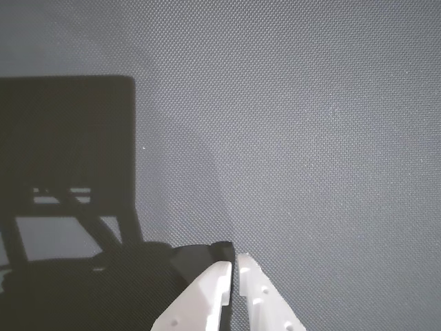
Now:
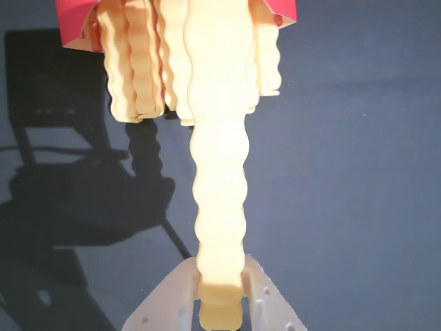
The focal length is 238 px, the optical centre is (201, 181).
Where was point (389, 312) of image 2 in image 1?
out of view
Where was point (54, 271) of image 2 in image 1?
out of view
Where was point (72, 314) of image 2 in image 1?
out of view
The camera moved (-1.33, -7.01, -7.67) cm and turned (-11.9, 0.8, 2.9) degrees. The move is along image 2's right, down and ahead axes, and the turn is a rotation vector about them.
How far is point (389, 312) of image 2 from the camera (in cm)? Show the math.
In image 1: out of view, so can't triangulate
Estimated depth ≈ 20.1 cm
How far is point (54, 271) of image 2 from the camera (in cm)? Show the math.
In image 1: out of view, so can't triangulate
Estimated depth ≈ 17.2 cm
